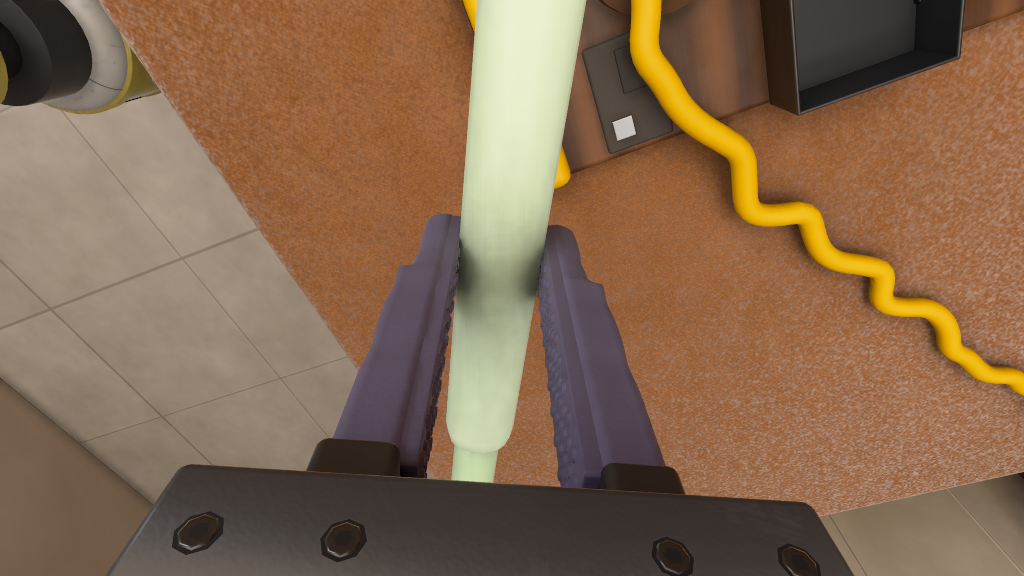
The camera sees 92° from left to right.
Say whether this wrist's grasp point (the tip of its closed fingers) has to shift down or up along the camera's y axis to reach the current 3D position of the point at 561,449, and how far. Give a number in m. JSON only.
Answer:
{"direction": "down", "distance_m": 0.047}

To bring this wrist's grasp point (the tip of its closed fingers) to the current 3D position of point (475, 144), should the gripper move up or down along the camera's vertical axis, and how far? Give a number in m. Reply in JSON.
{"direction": "up", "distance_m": 0.022}

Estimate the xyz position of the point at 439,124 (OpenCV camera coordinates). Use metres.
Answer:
(-0.061, -0.138, 0.416)

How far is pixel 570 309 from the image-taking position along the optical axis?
0.119 meters

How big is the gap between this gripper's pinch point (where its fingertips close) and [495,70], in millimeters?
62

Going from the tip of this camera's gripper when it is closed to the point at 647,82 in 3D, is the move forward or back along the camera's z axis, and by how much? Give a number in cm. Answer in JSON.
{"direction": "forward", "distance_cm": 19.0}

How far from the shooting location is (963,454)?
640 millimetres

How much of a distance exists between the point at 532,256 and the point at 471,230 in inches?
0.76

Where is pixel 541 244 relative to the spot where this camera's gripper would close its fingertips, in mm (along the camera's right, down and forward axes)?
(13, 3, -22)

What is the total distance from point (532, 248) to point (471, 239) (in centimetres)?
1.8

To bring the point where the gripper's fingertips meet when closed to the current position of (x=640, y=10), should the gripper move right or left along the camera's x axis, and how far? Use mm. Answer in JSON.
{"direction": "right", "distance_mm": 89}

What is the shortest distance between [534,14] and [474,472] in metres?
0.161

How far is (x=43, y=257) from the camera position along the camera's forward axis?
1.307m

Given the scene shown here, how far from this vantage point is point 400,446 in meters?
0.079

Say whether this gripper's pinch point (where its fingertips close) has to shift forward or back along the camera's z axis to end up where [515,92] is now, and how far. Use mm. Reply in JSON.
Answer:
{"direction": "back", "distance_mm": 49}

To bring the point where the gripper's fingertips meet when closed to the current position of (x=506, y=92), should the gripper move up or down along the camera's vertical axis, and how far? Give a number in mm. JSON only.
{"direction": "up", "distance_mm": 32}

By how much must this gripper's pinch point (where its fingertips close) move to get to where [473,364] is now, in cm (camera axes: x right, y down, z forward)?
(-0.9, 4.1, -0.5)

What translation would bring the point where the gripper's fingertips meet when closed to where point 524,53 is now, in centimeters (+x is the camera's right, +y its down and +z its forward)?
(0.7, -3.9, -5.3)

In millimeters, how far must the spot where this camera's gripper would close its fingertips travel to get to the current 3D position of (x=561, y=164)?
251

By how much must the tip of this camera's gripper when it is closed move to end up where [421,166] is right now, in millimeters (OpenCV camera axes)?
(-76, -92, 267)
